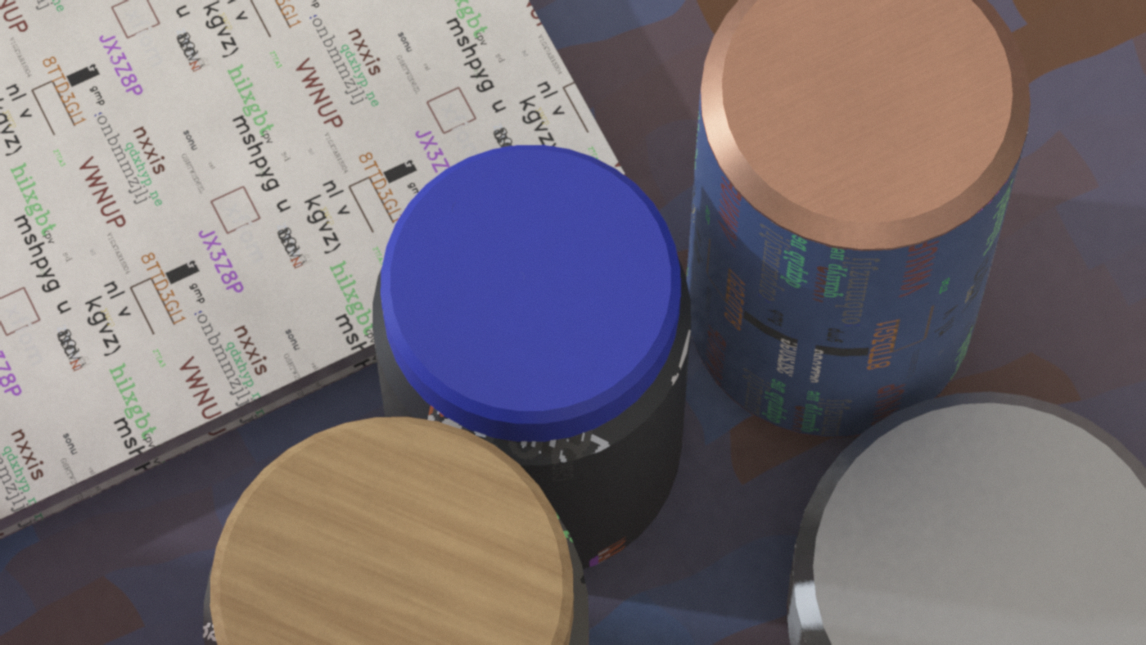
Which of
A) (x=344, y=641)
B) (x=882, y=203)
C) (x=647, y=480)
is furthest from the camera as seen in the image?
(x=647, y=480)

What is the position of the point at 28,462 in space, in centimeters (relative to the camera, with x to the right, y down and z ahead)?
(-12.1, 3.1, 84.9)

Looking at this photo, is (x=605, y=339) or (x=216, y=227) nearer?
(x=605, y=339)

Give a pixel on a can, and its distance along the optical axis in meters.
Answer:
[849,201], 0.752 meters

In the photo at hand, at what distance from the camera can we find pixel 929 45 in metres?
0.765

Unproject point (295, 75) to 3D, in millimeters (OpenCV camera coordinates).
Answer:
(-64, -57, 883)

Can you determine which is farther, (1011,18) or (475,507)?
(1011,18)

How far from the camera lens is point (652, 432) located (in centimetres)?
79.0

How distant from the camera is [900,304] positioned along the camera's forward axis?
0.784m

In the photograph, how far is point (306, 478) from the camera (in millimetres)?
714

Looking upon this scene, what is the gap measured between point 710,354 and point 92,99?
155 mm

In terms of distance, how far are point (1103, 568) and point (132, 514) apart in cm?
21.7

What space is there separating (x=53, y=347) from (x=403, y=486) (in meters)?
0.170

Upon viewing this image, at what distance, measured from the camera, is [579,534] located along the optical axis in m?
0.822

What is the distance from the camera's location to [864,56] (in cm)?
76.4

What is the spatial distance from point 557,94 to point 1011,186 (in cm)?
14.4

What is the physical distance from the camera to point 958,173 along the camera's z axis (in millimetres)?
755

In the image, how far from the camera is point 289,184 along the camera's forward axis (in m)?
0.873
